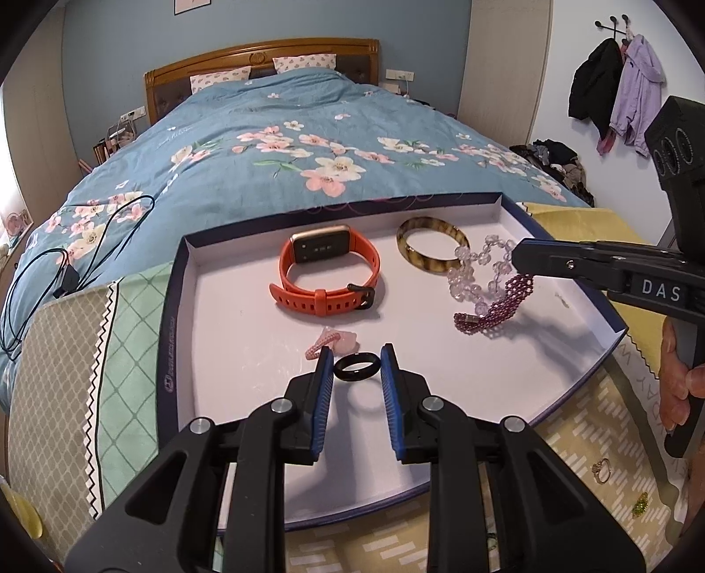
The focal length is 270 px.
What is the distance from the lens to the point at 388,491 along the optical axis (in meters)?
0.098

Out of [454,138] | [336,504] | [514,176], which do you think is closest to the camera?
[336,504]

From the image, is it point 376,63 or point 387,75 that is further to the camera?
point 387,75

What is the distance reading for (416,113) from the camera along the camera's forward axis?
99.0 centimetres

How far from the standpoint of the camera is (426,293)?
18.3 centimetres

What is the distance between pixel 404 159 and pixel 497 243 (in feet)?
1.623

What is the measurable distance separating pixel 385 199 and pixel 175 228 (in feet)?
0.976

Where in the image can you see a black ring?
[356, 367]

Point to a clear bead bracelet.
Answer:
(480, 273)

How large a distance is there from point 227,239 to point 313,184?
0.246m

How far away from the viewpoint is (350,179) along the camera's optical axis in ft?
1.426

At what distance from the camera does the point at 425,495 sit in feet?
0.318

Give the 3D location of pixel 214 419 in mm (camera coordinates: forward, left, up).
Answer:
(115, 74, -71)

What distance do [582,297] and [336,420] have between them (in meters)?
0.217

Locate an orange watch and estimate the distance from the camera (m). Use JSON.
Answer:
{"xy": [328, 275], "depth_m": 0.189}

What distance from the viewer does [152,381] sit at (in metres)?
0.124

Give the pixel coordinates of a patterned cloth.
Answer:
(585, 414)

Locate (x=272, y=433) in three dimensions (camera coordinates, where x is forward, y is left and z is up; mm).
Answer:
(65, 23, -42)

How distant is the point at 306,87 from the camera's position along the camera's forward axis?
128.4cm

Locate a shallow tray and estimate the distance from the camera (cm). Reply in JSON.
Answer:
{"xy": [571, 286], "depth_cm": 18.3}

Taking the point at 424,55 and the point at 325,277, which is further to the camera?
the point at 424,55

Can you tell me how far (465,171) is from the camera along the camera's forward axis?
21.89 inches

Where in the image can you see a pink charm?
[331, 344]
